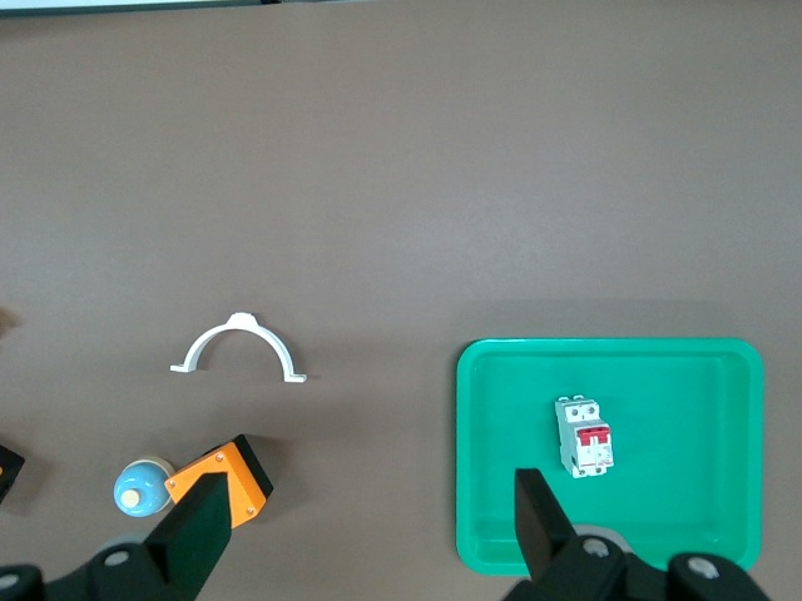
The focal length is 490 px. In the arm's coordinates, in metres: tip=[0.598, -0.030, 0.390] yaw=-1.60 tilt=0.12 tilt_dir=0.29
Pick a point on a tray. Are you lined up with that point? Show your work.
Tray: pixel (466, 452)
Spot straight below the gripper: (404, 352)
Offset right in the image ≈ 0.067 m
Offset up in the image ≈ -0.107 m
Image right, in the arm's axes = (cos(yaw), sin(yaw)) = (cos(-1.60), sin(-1.60)) = (-0.029, -1.000)
Image up, in the arm's axes = (-sin(yaw), cos(yaw)) = (1.000, -0.029)
Move = offset right · image right + offset up · image up = 0.067 · (-0.029, -1.000) + (-0.107) · (1.000, -0.029) = (-0.109, -0.064) m
Target = tip + move = (0.598, -0.030) + (-0.109, -0.064) = (0.489, -0.094) m
Distance to move = √((-0.109)² + (-0.064)²) = 0.126 m
Lined up (within 0.02 m)? 0.126 ≥ 0.02, so no
